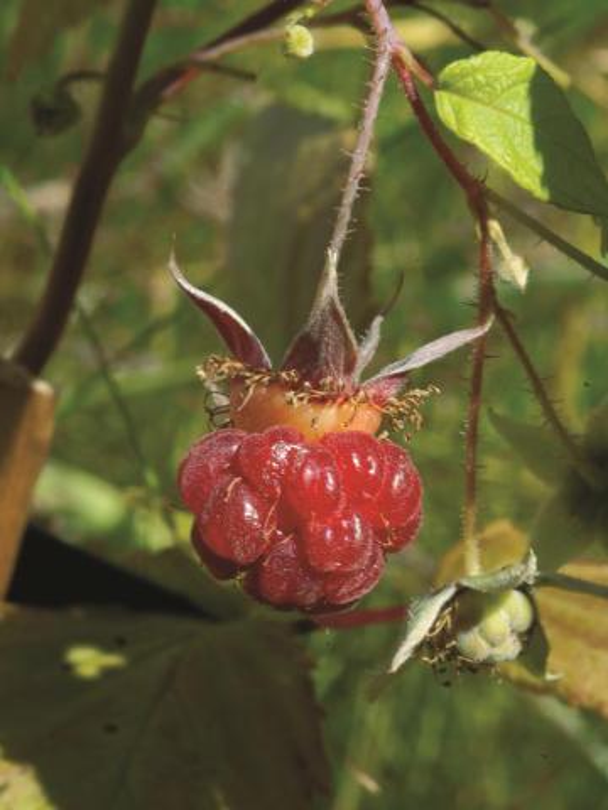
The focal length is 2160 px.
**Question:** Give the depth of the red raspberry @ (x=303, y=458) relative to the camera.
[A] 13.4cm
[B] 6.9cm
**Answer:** [A] 13.4cm

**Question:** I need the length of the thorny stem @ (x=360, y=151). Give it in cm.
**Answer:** 1.4cm

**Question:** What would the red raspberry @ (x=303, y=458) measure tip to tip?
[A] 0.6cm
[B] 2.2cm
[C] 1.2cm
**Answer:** [B] 2.2cm

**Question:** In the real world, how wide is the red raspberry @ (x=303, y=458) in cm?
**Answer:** 1.4cm

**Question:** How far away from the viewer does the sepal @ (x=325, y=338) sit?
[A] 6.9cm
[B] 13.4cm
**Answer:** [B] 13.4cm

